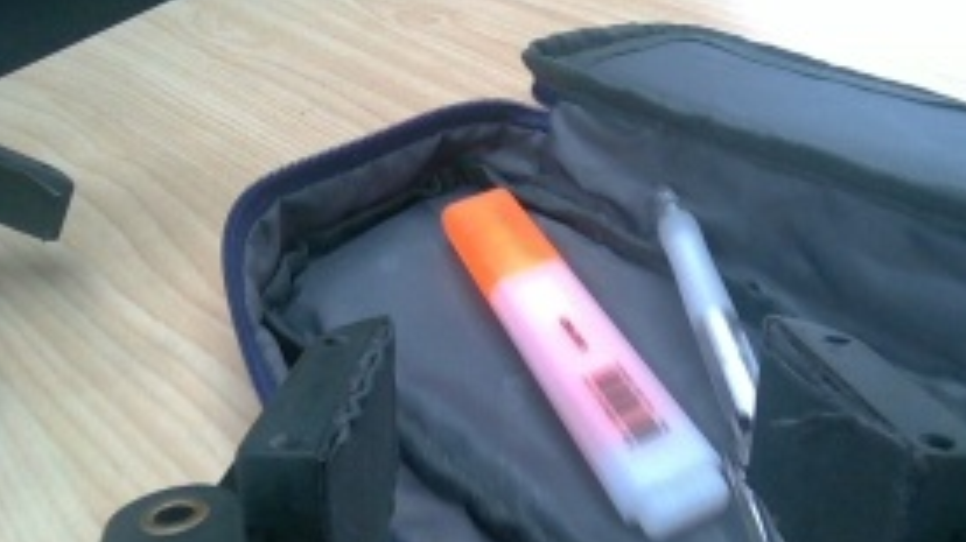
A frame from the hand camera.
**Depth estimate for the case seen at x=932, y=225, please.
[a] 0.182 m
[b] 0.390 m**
[a]

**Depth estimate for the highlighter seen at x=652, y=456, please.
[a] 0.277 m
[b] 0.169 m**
[b]

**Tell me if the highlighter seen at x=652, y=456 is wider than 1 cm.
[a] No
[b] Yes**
[b]

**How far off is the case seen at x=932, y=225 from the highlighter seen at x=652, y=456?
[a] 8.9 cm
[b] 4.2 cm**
[a]

